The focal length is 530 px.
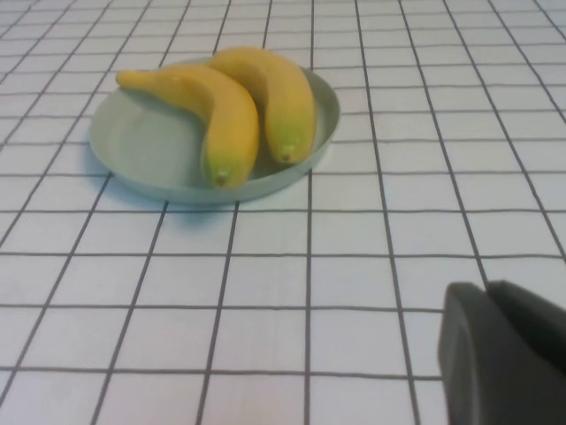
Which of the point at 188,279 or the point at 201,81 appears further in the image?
the point at 201,81

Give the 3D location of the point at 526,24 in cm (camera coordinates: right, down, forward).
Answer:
(27.2, -22.1, 60.0)

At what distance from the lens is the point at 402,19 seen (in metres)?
0.628

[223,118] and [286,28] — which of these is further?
[286,28]

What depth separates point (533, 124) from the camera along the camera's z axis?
0.437m

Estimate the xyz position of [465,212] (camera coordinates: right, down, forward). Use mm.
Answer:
(121, -7, 354)

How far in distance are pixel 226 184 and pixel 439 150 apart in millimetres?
180

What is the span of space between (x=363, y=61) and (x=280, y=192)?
0.228 m

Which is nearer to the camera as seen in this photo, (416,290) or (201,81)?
(416,290)

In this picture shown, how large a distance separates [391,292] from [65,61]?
1.460 feet

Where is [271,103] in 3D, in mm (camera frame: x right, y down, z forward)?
(-7, -85, 376)

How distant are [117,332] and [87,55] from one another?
0.391 metres

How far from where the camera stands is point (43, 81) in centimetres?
53.2

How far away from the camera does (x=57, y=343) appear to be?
28.8 cm

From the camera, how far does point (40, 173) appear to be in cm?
40.7

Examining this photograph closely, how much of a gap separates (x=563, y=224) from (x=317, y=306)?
0.170 meters

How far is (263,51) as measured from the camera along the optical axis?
43.7 cm

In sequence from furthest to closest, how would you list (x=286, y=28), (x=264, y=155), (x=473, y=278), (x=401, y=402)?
(x=286, y=28), (x=264, y=155), (x=473, y=278), (x=401, y=402)

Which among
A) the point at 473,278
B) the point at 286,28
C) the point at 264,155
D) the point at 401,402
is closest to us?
the point at 401,402

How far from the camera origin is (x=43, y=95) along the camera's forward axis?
1.667ft

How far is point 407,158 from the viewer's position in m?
0.408

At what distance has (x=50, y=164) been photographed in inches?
16.31

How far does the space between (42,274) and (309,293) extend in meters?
0.162
